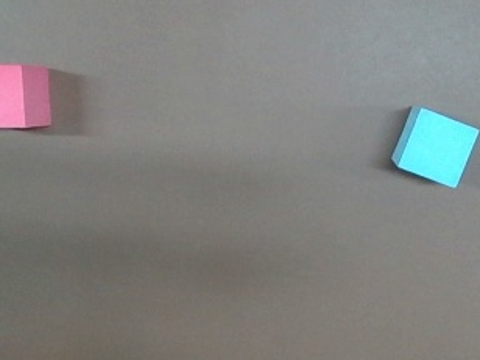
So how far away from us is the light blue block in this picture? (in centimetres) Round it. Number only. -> 56
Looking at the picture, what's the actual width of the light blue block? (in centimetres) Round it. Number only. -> 7
